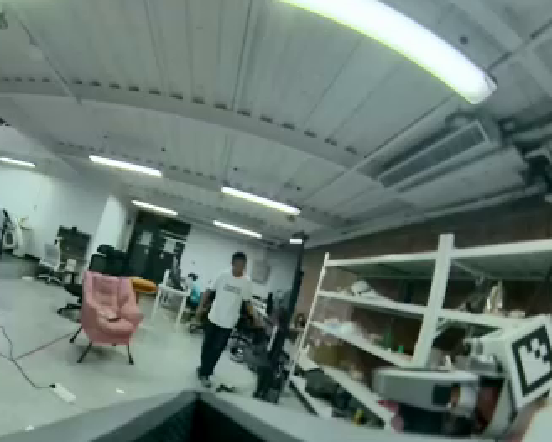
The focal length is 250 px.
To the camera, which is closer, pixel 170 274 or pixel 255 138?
pixel 255 138

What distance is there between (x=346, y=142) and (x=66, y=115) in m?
3.85

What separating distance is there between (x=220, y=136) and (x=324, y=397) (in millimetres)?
3593

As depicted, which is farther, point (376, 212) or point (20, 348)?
point (376, 212)

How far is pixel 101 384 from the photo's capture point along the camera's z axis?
151.2cm

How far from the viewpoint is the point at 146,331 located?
3.45m

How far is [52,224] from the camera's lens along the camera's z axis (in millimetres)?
3936

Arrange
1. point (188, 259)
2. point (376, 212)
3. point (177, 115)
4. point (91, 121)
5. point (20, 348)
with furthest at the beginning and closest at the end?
point (188, 259)
point (376, 212)
point (91, 121)
point (177, 115)
point (20, 348)

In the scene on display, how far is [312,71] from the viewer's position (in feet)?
6.78

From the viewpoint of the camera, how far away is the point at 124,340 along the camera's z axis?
6.889 feet

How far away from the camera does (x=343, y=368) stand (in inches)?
110.94

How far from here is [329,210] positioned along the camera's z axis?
16.176ft

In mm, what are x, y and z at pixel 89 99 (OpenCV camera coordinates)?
(-1934, -1474, 2266)

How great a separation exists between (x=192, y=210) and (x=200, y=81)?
3248 millimetres

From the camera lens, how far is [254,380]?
3152mm

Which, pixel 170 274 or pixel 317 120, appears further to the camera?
pixel 170 274

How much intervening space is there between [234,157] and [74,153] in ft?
10.38

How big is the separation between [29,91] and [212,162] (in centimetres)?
280.2

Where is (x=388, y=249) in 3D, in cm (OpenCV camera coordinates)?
(162.7, 36.7, 374.1)

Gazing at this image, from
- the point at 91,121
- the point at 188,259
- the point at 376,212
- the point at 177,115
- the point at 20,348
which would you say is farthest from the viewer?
the point at 188,259

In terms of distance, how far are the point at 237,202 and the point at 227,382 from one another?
337.8 centimetres

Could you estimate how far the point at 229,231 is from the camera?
547.7 centimetres

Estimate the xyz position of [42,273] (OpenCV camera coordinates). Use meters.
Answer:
(-5.111, 0.983, 3.982)
